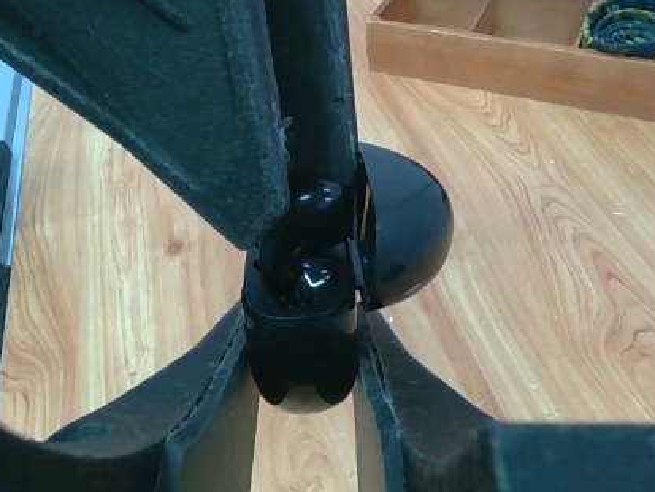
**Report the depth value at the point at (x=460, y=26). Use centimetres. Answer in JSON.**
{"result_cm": 57.8}

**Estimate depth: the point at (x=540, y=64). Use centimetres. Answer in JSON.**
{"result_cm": 47.8}

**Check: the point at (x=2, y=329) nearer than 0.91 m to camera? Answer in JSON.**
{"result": true}

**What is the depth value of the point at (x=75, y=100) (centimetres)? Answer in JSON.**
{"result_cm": 10.3}

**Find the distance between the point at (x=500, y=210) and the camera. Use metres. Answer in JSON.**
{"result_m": 0.424}

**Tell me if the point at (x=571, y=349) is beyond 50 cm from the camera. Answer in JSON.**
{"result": false}

